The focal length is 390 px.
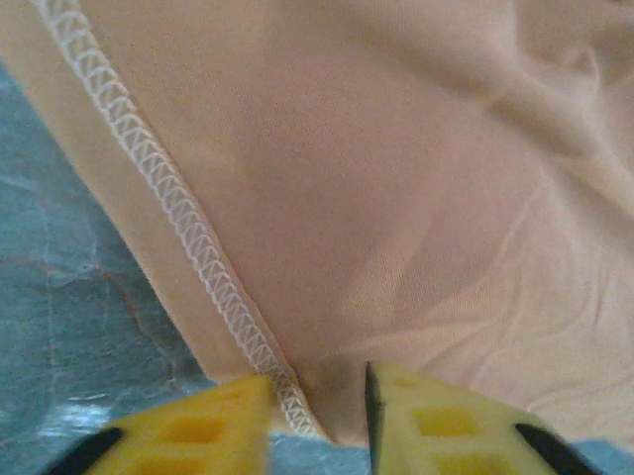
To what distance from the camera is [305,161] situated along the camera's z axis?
0.322 feet

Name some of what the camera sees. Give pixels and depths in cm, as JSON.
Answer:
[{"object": "t-shirt", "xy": [396, 199], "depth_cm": 10.6}]

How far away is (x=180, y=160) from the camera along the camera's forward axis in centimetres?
8.9

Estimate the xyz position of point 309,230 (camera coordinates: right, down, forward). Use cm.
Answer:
(-0.1, -0.2, 10.1)

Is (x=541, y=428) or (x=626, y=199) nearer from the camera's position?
(x=541, y=428)

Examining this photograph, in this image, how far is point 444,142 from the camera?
109 mm

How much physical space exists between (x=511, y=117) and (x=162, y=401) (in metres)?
0.125

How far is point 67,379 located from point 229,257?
48 millimetres

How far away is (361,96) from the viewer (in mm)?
101

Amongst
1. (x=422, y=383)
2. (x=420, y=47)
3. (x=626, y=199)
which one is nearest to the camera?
(x=422, y=383)

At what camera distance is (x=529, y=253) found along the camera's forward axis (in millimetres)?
118

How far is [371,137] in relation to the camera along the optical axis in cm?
10.3

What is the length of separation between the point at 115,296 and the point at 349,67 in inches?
3.20

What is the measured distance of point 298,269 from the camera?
0.101 m

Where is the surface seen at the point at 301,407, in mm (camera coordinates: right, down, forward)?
(-3, 44, 101)

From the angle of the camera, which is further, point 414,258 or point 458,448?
point 414,258

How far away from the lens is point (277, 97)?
9.4 centimetres
